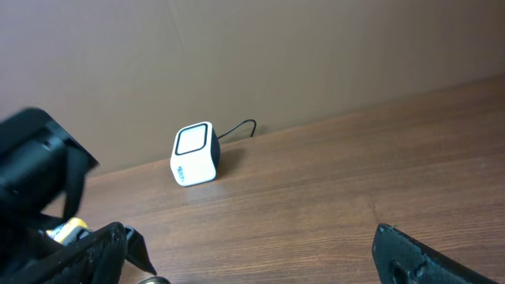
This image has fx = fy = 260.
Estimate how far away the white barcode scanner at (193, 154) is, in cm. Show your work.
Physical size ≈ 10.4 cm
Opposite edges: (170, 160), (219, 148)
Size in the image = √((219 - 170)² + (160 - 148)²) = 50 px
Distance from the camera = focal length × physical size / size in the image = 260 × 10.4 / 50 = 54.1 cm
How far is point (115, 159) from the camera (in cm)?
74.0
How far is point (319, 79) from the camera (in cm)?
58.3
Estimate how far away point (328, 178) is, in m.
0.41
